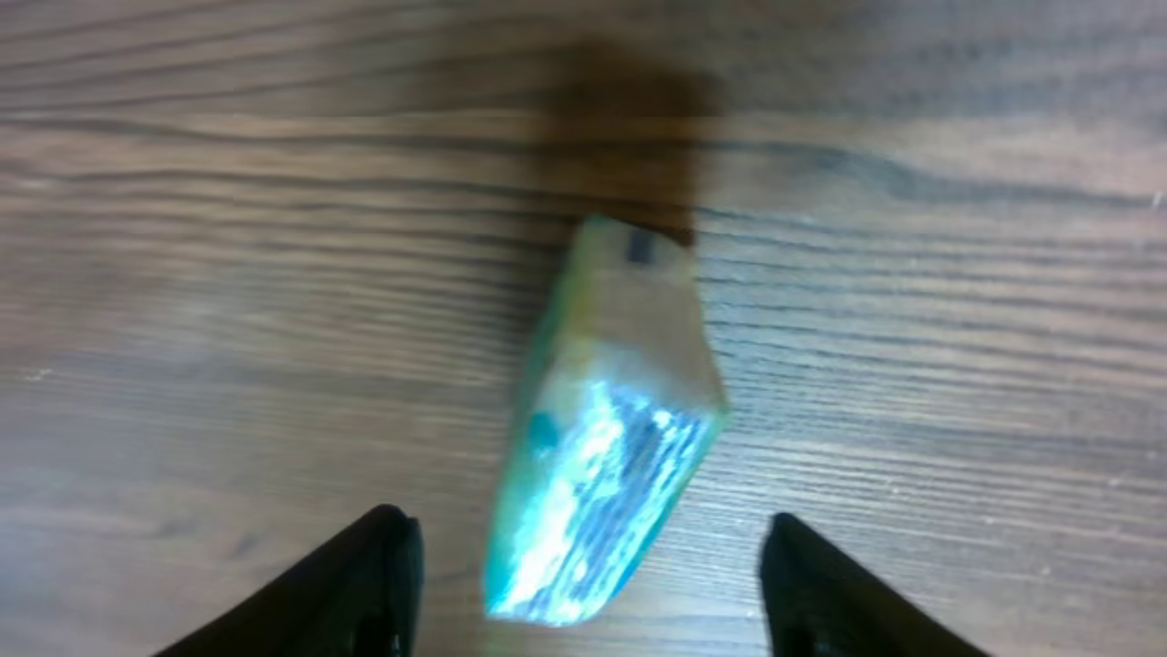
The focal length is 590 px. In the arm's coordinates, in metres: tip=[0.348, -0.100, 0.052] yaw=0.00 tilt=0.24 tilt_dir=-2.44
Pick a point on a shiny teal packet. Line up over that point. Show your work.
Shiny teal packet: at (602, 429)
Where the gripper would land: (586, 513)
Error right in the picture ≈ 0.002 m
Error up in the picture ≈ 0.017 m
Picture right, in the arm's axes = (cos(yaw), sin(yaw)) = (cos(0.00), sin(0.00)) = (1.000, 0.000)
Picture up, in the arm's axes = (-sin(yaw), cos(yaw)) = (0.000, 1.000)
Move = error right * picture right + error up * picture up = 0.002 * (1.000, 0.000) + 0.017 * (0.000, 1.000) = (0.002, 0.017) m
New position = tip + move = (0.348, -0.100) + (0.002, 0.017) = (0.350, -0.083) m
Distance to move = sqrt(0.002^2 + 0.017^2) = 0.017 m
Lined up to begin with (within 0.02 m)? 0.017 < 0.02, so yes
